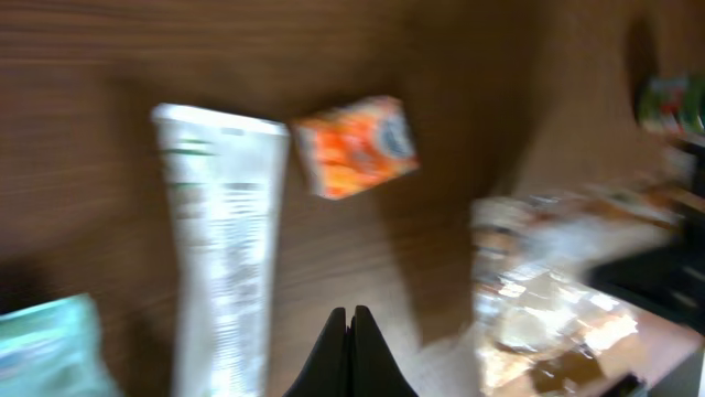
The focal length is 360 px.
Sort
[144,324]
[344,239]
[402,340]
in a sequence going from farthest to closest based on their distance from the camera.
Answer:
1. [402,340]
2. [344,239]
3. [144,324]

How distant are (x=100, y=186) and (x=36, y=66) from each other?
0.209 ft

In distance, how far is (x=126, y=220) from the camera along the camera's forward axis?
0.661 ft

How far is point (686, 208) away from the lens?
0.841ft

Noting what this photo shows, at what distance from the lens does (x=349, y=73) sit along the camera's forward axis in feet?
0.825

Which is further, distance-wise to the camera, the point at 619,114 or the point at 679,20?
the point at 679,20

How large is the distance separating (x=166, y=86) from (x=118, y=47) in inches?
1.12

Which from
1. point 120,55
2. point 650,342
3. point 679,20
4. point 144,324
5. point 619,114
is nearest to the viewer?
point 120,55

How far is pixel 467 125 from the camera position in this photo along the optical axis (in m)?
0.312

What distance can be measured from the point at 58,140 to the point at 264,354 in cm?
18.2

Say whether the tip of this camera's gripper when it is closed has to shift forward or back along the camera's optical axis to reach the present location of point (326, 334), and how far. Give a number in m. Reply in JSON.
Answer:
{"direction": "back", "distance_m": 0.017}

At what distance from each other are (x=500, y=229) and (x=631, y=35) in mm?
351

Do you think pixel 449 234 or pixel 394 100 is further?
pixel 449 234

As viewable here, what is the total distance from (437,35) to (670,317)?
264mm

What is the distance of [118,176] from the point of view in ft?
0.645

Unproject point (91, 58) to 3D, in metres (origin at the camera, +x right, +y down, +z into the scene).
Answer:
(-0.135, -0.072, 0.183)

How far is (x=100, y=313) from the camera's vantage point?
20.3 centimetres

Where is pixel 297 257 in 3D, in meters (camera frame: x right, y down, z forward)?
(-0.040, 0.041, 0.255)

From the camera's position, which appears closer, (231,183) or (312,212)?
(231,183)

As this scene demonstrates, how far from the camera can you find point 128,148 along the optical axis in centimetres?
19.7

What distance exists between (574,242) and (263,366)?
23.3 cm

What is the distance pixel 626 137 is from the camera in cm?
43.7

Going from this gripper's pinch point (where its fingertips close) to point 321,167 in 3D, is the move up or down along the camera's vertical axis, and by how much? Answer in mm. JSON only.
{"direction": "up", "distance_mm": 54}

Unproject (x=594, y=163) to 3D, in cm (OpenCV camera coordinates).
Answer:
(28.1, -4.1, 41.4)

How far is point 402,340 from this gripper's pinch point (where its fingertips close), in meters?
0.243

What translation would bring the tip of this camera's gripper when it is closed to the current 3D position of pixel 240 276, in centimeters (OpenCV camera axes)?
(-6.3, 1.0, 10.6)

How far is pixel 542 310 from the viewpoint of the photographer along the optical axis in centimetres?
26.6
